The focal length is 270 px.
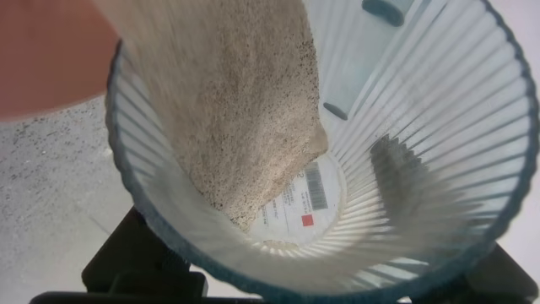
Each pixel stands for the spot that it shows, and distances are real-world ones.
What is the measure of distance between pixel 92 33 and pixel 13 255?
332mm

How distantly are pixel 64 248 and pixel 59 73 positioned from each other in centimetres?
43.8

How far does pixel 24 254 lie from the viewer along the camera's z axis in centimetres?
31.5

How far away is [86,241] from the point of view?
47.6cm

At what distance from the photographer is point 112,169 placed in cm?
34.6

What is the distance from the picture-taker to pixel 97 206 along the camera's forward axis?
15.61 inches

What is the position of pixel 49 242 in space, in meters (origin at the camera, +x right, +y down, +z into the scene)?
(-0.282, 0.113, 0.349)

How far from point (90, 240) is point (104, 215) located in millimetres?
83

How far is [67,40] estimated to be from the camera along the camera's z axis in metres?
0.089

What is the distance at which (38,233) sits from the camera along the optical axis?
0.992 ft

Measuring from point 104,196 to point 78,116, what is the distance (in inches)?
8.50

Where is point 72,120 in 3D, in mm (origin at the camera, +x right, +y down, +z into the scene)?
(-153, -27, 212)

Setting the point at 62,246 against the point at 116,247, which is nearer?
the point at 116,247

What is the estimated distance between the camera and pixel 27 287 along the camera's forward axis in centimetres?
40.5

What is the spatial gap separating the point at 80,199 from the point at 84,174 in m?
0.060

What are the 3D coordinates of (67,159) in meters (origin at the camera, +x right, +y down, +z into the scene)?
(-0.181, 0.004, 0.245)

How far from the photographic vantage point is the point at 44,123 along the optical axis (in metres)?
0.189

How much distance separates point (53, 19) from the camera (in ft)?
0.287

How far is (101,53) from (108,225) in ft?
1.720
